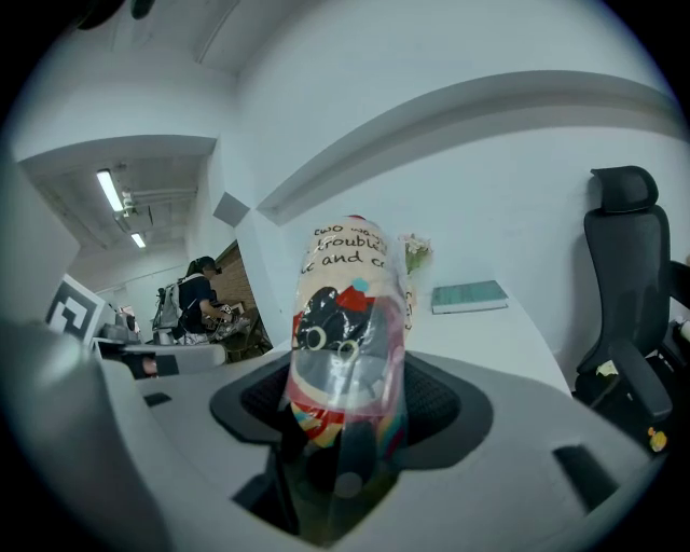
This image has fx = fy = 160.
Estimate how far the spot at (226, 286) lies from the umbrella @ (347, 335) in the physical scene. Looks like 122.1 inches.
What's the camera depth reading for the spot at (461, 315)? I'd say 17.2 inches.
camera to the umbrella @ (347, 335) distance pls I'd say 2.5 inches.
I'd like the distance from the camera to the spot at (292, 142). Roughly 26.4 inches.
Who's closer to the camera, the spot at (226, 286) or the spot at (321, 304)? The spot at (321, 304) is nearer the lens.
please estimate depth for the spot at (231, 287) Looks like 89.5 inches.
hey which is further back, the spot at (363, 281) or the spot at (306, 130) The spot at (306, 130).
